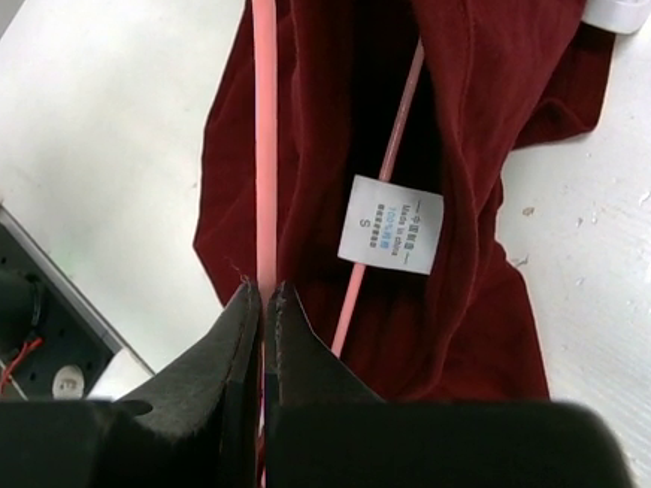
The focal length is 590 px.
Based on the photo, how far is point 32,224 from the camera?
1.571 feet

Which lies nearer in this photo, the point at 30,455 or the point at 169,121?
the point at 30,455

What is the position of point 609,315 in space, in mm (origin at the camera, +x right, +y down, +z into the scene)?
(131, 33, 282)

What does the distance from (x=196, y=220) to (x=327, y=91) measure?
0.259 meters

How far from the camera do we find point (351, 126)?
177 mm

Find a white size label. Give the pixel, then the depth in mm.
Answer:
[391,224], 199 mm

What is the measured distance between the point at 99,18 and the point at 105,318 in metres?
0.272

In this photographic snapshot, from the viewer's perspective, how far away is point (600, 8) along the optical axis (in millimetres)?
295

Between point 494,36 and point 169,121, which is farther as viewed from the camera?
point 169,121

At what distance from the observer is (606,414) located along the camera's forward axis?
10.80 inches

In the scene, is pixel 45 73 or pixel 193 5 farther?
pixel 45 73

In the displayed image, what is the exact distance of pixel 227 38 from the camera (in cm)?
42.9

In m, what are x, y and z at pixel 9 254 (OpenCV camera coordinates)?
(-0.264, 0.009, 0.476)

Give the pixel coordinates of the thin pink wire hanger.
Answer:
[263,111]

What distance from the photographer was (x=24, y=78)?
53.4cm

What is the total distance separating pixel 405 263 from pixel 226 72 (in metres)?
0.260

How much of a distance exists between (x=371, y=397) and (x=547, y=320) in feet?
0.779

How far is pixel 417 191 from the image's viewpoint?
197 millimetres

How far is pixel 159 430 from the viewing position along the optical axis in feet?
0.136
